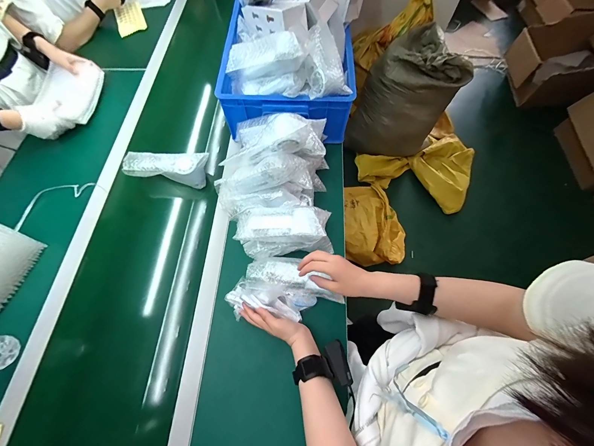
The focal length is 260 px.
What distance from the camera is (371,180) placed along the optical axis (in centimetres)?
153.6

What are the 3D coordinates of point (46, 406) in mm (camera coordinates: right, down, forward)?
(-533, 390, 548)

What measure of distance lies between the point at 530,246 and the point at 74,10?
2.43 m

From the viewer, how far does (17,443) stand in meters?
0.49

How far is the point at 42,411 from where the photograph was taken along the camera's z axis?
1.769 ft

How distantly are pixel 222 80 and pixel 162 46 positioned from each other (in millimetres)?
486

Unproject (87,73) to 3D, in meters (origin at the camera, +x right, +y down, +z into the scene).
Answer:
(-0.665, -0.474, 0.817)

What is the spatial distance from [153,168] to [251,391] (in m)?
0.60

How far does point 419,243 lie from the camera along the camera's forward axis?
146.6 cm

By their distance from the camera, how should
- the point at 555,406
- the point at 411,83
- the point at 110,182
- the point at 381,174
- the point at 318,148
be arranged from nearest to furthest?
the point at 555,406 < the point at 318,148 < the point at 110,182 < the point at 411,83 < the point at 381,174

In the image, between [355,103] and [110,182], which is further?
[355,103]

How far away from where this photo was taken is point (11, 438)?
48.4 centimetres

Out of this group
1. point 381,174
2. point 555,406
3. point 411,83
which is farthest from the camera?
point 381,174

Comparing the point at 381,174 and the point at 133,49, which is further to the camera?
the point at 381,174

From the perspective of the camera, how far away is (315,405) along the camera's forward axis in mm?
392

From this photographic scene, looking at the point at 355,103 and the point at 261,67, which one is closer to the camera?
the point at 261,67

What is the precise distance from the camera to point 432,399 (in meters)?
0.24

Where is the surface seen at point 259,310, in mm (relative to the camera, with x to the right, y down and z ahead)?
(-74, 171, 506)

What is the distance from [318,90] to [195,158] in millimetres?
354

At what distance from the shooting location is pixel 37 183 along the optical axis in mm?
717

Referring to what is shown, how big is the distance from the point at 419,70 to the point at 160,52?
1115mm

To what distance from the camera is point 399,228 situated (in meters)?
1.40

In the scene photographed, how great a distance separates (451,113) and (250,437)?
200.2 cm
